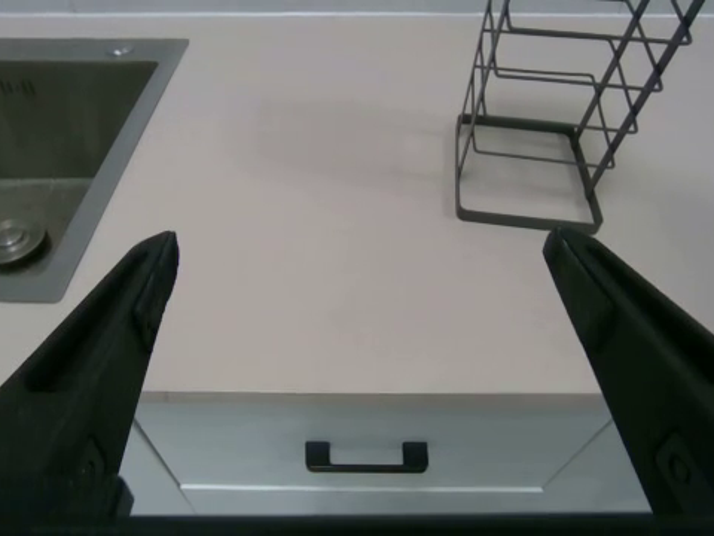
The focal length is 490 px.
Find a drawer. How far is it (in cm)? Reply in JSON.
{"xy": [505, 439], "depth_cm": 40.7}
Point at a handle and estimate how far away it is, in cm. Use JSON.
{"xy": [412, 466], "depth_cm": 41.5}
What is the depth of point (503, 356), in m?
0.330
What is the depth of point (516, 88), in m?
0.571
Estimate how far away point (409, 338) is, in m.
0.339
